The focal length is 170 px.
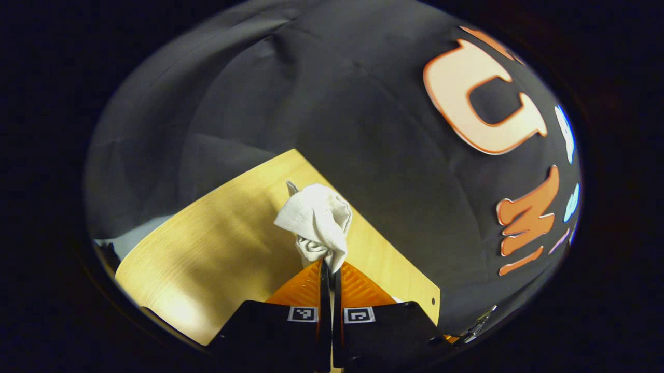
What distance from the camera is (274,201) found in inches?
14.06

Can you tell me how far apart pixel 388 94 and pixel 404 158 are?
175 mm

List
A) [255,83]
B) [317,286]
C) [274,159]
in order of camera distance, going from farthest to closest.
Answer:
[274,159] > [255,83] > [317,286]

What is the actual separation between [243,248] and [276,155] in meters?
0.322

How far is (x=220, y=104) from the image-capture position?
27.7 centimetres

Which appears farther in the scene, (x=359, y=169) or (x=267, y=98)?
(x=359, y=169)

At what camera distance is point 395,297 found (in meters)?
0.430

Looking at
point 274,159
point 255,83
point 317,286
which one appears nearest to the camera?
point 317,286

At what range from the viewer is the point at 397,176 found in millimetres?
398

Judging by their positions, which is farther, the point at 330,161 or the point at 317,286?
the point at 330,161

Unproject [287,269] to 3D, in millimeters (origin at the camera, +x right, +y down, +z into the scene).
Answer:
(-84, 167, 270)

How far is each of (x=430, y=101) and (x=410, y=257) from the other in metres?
0.598

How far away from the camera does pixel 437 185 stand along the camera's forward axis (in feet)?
1.185

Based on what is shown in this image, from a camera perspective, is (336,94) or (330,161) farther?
(330,161)

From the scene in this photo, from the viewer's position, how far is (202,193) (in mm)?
426

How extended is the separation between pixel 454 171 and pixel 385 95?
0.255m

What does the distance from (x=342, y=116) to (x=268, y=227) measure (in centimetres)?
32.3

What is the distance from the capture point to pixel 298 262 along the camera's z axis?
299 mm

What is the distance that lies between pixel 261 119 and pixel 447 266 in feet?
2.789

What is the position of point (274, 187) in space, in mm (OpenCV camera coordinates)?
(-138, -10, 379)

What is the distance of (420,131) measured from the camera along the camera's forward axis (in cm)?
31.1

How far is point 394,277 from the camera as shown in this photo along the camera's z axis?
1.594 ft

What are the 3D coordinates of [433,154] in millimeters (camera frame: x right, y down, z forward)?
(236, -95, 326)
